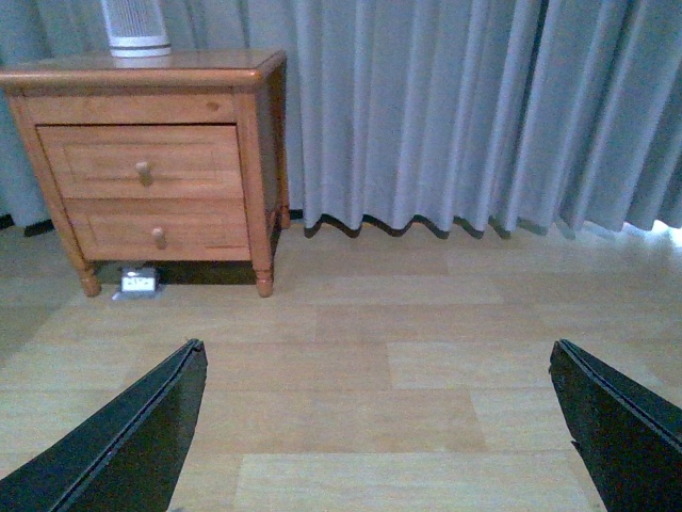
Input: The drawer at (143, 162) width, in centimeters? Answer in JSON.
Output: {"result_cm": 14.0}
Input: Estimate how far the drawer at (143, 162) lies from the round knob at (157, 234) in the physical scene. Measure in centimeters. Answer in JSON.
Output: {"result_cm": 14.9}
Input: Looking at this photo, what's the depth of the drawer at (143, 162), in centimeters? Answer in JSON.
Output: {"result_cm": 80.9}
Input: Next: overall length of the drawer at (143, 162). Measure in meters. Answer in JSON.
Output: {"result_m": 0.365}
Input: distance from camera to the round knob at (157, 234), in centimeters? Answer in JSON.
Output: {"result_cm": 87.8}
